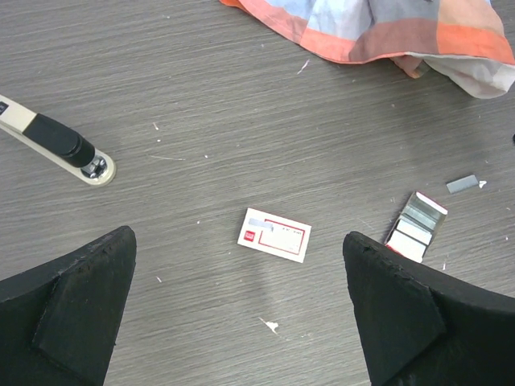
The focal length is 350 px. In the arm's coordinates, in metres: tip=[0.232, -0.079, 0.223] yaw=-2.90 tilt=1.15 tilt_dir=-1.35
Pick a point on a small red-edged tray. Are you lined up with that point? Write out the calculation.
Small red-edged tray: pixel (417, 226)
Going straight down, the gripper lands at: (233, 270)
Offset right in the image ≈ 0.192 m
Offset up in the image ≈ 0.043 m
Image right, in the arm's axes = (cos(yaw), sin(yaw)) = (cos(-2.90), sin(-2.90)) = (-0.971, -0.239)
Image up, in the arm's axes = (-sin(yaw), cos(yaw)) = (0.239, -0.971)
Move = offset right * image right + offset up * image up = 0.192 * (-0.971, -0.239) + 0.043 * (0.239, -0.971) = (-0.176, -0.088) m
Target = tip + move = (0.232, -0.079) + (-0.176, -0.088) = (0.056, -0.167) m
Length of the move = sqrt((-0.176)^2 + (-0.088)^2) = 0.197 m
Lined up (within 0.02 m)? 0.197 >= 0.02, so no
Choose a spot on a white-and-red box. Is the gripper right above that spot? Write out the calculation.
White-and-red box: pixel (274, 235)
Going straight down, the gripper lands at: (233, 270)
Offset right in the image ≈ 0.041 m
Offset up in the image ≈ 0.033 m
Image right, in the arm's axes = (cos(yaw), sin(yaw)) = (cos(-2.90), sin(-2.90)) = (-0.971, -0.239)
Image up, in the arm's axes = (-sin(yaw), cos(yaw)) = (0.239, -0.971)
Move = offset right * image right + offset up * image up = 0.041 * (-0.971, -0.239) + 0.033 * (0.239, -0.971) = (-0.032, -0.042) m
Target = tip + move = (0.232, -0.079) + (-0.032, -0.042) = (0.200, -0.121) m
Length of the move = sqrt((-0.032)^2 + (-0.042)^2) = 0.053 m
Lined up (within 0.02 m)? 0.053 >= 0.02, so no
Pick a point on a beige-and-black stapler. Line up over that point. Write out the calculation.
Beige-and-black stapler: pixel (48, 145)
Going straight down, the gripper lands at: (233, 270)
Offset right in the image ≈ -0.166 m
Offset up in the image ≈ 0.104 m
Image right, in the arm's axes = (cos(yaw), sin(yaw)) = (cos(-2.90), sin(-2.90)) = (-0.971, -0.239)
Image up, in the arm's axes = (-sin(yaw), cos(yaw)) = (0.239, -0.971)
Move = offset right * image right + offset up * image up = -0.166 * (-0.971, -0.239) + 0.104 * (0.239, -0.971) = (0.186, -0.061) m
Target = tip + move = (0.232, -0.079) + (0.186, -0.061) = (0.418, -0.140) m
Length of the move = sqrt(0.186^2 + (-0.061)^2) = 0.196 m
Lined up to begin with (within 0.02 m)? 0.196 >= 0.02, so no
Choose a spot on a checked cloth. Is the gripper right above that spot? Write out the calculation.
Checked cloth: pixel (385, 27)
Going straight down, the gripper lands at: (233, 270)
Offset right in the image ≈ 0.150 m
Offset up in the image ≈ 0.231 m
Image right, in the arm's axes = (cos(yaw), sin(yaw)) = (cos(-2.90), sin(-2.90)) = (-0.971, -0.239)
Image up, in the arm's axes = (-sin(yaw), cos(yaw)) = (0.239, -0.971)
Move = offset right * image right + offset up * image up = 0.150 * (-0.971, -0.239) + 0.231 * (0.239, -0.971) = (-0.090, -0.260) m
Target = tip + move = (0.232, -0.079) + (-0.090, -0.260) = (0.142, -0.339) m
Length of the move = sqrt((-0.090)^2 + (-0.260)^2) = 0.275 m
Lined up (within 0.02 m)? 0.275 >= 0.02, so no
